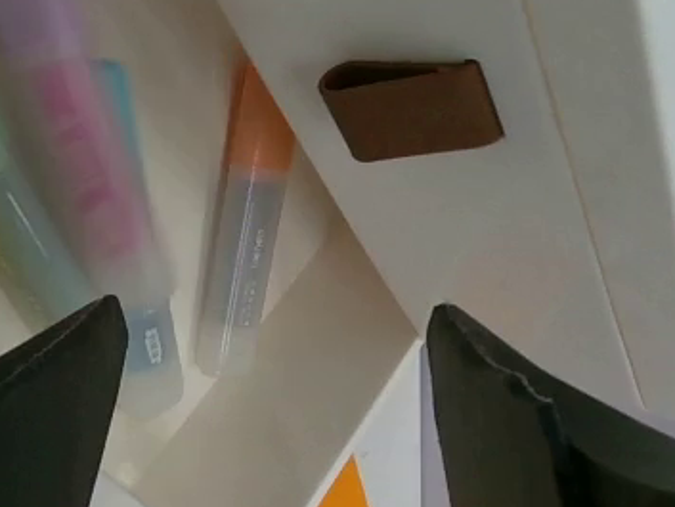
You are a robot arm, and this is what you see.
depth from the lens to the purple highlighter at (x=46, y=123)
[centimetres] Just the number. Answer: 19.9
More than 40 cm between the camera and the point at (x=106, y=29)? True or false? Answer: False
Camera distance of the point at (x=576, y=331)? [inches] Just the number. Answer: 8.1
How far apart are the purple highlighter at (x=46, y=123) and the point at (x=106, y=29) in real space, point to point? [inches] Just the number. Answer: 1.6
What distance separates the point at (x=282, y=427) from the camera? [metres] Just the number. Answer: 0.255
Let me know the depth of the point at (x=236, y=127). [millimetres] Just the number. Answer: 262
